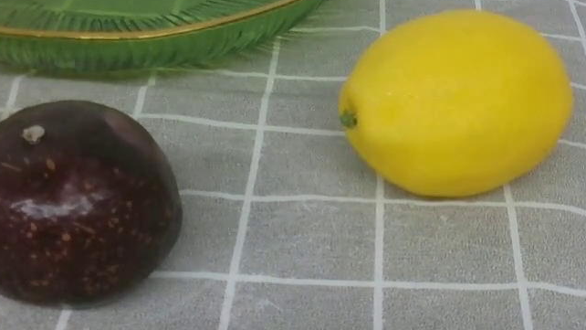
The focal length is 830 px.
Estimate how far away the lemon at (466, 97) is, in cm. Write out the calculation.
Real size: about 8.0 cm
Opposite edges: (356, 152), (556, 53)
Apparent size = sqrt((556 - 356)^2 + (152 - 53)^2) = 223 px
Depth = focal length * real size / apparent size = 830 * 8.0 / 223 = 29.8 cm
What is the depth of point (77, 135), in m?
0.246
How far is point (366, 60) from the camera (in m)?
0.291
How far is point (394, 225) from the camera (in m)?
0.303
